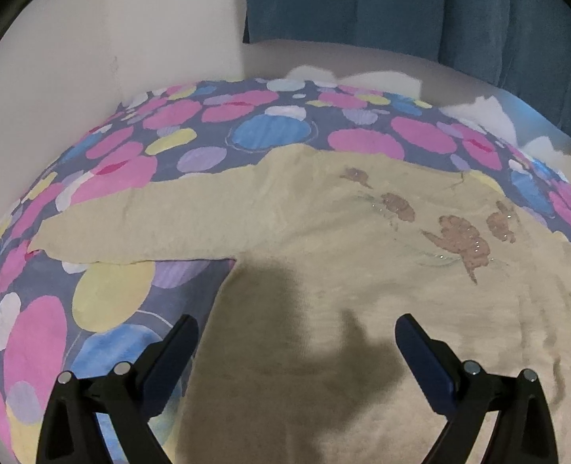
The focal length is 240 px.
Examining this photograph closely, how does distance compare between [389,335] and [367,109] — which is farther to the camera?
[367,109]

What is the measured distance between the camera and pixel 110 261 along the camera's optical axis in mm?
200

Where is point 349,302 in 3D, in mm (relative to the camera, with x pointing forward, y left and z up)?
(172, -48, -53)

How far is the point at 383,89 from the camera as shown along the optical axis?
1.987ft

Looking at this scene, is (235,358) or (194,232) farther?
(194,232)

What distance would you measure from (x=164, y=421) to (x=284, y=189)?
0.783 ft

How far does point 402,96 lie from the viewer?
582mm

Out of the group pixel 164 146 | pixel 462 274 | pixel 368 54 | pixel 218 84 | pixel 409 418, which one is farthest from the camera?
pixel 218 84

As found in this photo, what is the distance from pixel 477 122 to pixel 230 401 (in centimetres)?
94.1

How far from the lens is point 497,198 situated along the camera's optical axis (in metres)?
0.278

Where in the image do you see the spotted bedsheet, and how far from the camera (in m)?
[109, 185], 0.302 m

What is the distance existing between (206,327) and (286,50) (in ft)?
2.485

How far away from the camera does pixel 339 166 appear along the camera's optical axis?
1.008 feet

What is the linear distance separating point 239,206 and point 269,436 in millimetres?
215

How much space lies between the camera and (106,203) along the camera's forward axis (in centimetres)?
27.0

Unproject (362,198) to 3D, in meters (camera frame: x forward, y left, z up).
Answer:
(0.264, -0.087, 0.039)

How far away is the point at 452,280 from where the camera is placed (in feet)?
0.601

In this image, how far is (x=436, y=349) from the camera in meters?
0.068
